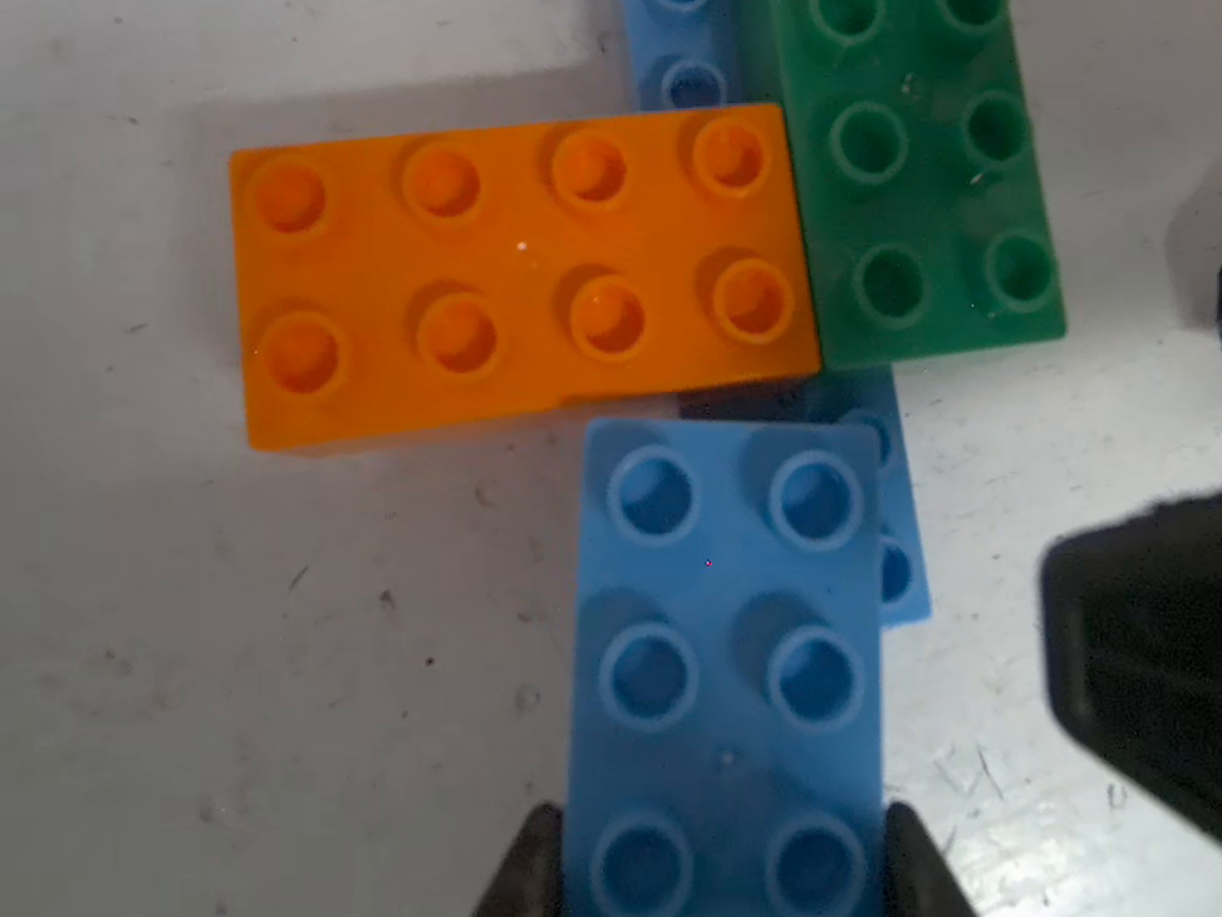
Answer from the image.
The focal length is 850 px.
Input: If this image were split down the middle into two tiles, which tile would hold the dark green brick at (877, 39), right or left?
Output: right
Input: To shift a digital zoom from framing the dark green brick at (877, 39) to framing the orange brick at (516, 269), which horizontal direction must the view pan in the image, left or right?
Output: left
